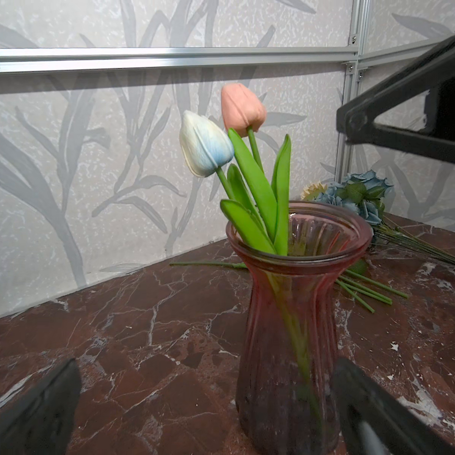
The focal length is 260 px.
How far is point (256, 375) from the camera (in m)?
0.22
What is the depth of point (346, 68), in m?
0.73
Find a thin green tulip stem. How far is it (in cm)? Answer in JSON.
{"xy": [360, 275], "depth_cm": 47.1}
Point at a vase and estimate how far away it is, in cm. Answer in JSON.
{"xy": [284, 397], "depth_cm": 21.0}
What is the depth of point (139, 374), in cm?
34.1
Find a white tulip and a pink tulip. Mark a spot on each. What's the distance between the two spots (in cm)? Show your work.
White tulip: at (208, 149), depth ≈ 17.2 cm
Pink tulip: at (243, 109), depth ≈ 19.3 cm
Offset across the image ≈ 4.3 cm
Depth offset = 19.3 - 17.2 = 2.1 cm
Total distance = √(offset across the image² + depth offset²) = √(4.3² + 2.1²) = 4.8 cm
